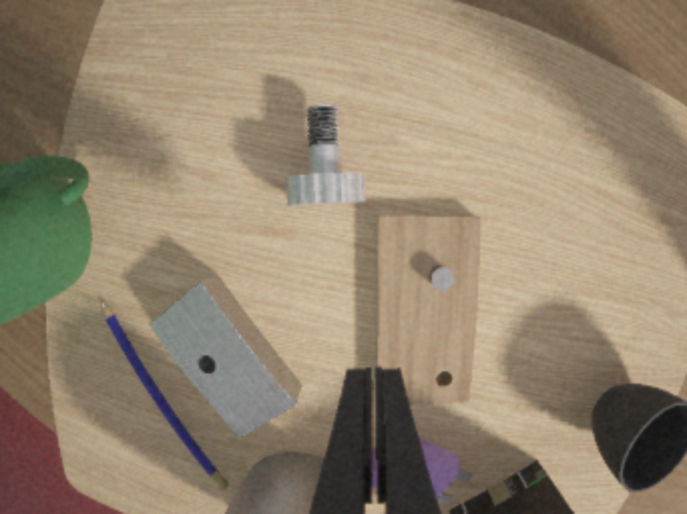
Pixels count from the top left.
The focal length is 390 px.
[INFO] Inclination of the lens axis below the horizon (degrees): 83
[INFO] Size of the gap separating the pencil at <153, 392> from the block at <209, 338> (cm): 4
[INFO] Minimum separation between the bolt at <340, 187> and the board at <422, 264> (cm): 1
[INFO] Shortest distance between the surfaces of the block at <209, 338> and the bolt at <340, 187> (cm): 6
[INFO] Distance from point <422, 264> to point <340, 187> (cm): 6
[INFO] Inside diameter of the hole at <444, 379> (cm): 1
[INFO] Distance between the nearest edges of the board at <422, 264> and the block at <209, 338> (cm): 4
